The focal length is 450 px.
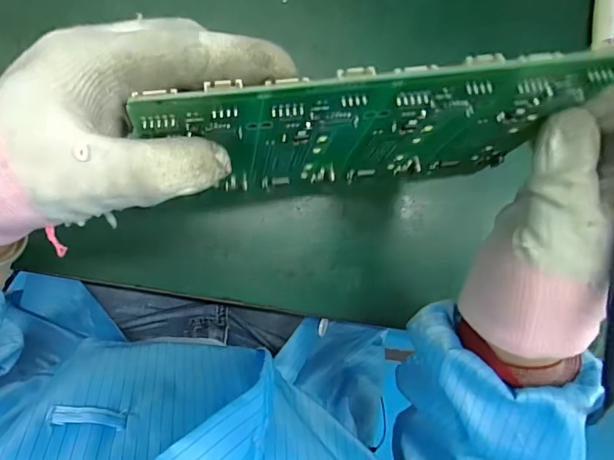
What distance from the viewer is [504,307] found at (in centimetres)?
23.4

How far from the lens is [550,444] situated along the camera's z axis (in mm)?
237

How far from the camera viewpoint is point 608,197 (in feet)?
0.726

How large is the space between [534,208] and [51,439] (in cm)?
23.7

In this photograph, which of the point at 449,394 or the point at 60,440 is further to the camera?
the point at 449,394

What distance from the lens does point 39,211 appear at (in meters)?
0.157

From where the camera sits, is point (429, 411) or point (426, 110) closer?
point (426, 110)

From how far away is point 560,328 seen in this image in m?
0.225

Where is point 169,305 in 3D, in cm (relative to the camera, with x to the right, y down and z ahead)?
(-13.9, 7.6, 43.6)

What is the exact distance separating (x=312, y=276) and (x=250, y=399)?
168 millimetres

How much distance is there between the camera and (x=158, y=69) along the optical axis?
0.149m

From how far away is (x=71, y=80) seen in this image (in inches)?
5.79

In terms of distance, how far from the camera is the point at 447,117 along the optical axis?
198mm

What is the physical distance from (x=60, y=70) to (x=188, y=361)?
175 mm

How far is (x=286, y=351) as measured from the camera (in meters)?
0.388

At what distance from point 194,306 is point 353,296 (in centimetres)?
17.2

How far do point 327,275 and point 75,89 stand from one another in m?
0.239

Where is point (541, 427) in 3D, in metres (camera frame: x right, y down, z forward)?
(0.113, 0.097, 0.237)

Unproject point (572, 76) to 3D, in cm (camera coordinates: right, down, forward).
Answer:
(9.5, -5.6, 18.4)

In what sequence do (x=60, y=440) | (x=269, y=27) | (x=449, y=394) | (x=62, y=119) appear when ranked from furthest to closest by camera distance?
1. (x=269, y=27)
2. (x=449, y=394)
3. (x=60, y=440)
4. (x=62, y=119)

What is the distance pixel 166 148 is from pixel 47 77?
47 mm

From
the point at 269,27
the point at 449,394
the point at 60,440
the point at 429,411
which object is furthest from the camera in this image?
the point at 269,27
